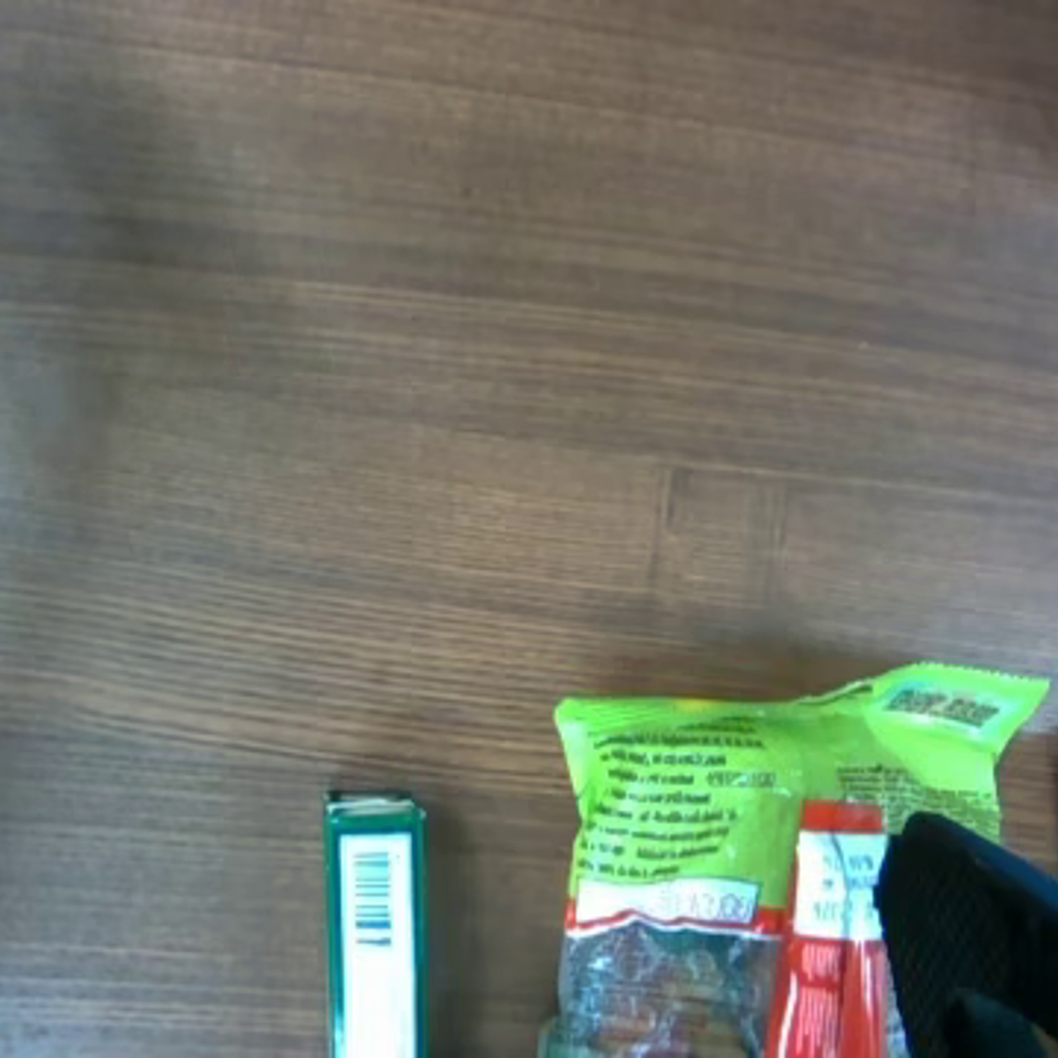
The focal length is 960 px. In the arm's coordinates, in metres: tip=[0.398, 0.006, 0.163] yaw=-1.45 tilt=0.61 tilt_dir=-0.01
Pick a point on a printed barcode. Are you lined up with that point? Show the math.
Printed barcode: pixel (374, 862)
Spot straight below the gripper: (350, 740)
Error right in the picture ≈ 0.006 m
Error up in the picture ≈ -0.026 m
Picture right, in the arm's axes = (cos(yaw), sin(yaw)) = (cos(-1.45), sin(-1.45)) = (0.121, -0.993)
Picture up, in the arm's axes = (-sin(yaw), cos(yaw)) = (0.993, 0.121)
Move = error right × picture right + error up × picture up = 0.006 × (0.121, -0.993) + (-0.026) × (0.993, 0.121) = (-0.025, -0.009) m
Goal = tip + move = (0.398, 0.006) + (-0.025, -0.009) = (0.373, -0.003) m
Length of the move = √((-0.025)² + (-0.009)²) = 0.027 m
Lined up (within 0.02 m)? 0.027 ≥ 0.02, so no
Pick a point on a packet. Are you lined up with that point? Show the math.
Packet: pixel (747, 797)
Spot straight below the gripper: (350, 740)
Error right in the picture ≈ 0.099 m
Error up in the picture ≈ -0.011 m
Picture right, in the arm's axes = (cos(yaw), sin(yaw)) = (cos(-1.45), sin(-1.45)) = (0.121, -0.993)
Picture up, in the arm's axes = (-sin(yaw), cos(yaw)) = (0.993, 0.121)
Move = error right × picture right + error up × picture up = 0.099 × (0.121, -0.993) + (-0.011) × (0.993, 0.121) = (0.001, -0.100) m
Goal = tip + move = (0.398, 0.006) + (0.001, -0.100) = (0.399, -0.094) m
Length of the move = √(0.001² + (-0.100)²) = 0.100 m
Lined up (within 0.02 m)? 0.100 ≥ 0.02, so no
